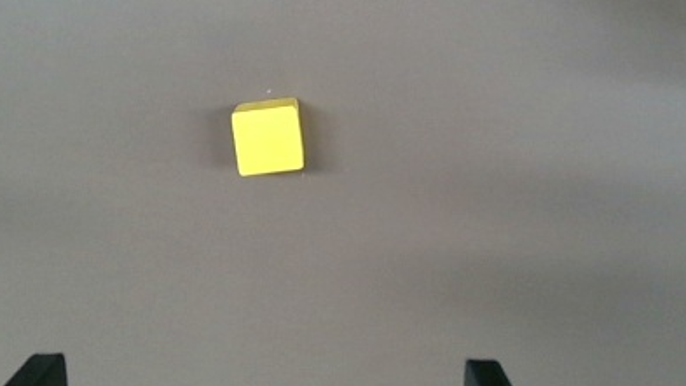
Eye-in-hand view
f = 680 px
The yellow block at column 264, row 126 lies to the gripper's left.
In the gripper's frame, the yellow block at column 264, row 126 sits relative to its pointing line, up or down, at 2.2 cm up.
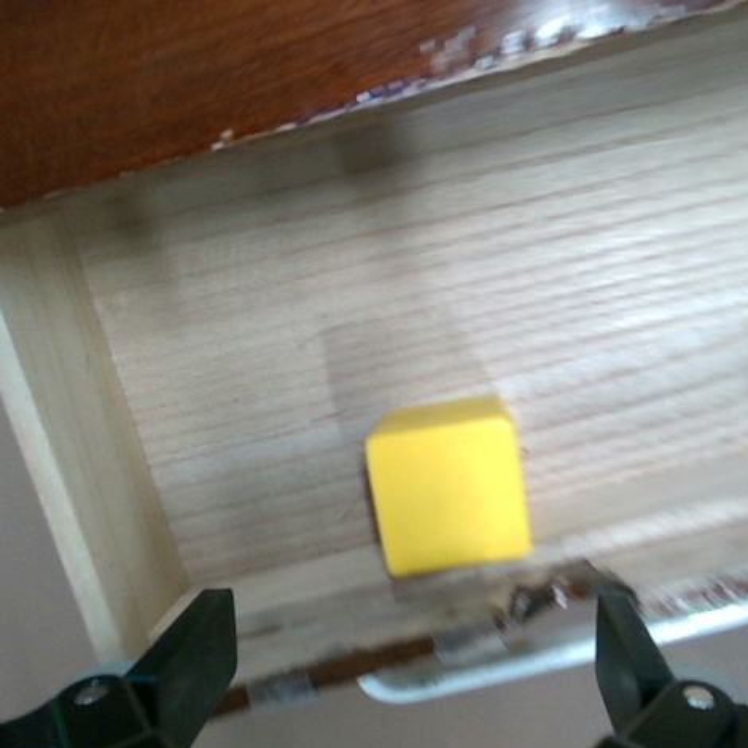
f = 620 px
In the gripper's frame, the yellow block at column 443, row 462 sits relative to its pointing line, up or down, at 2.9 cm up.
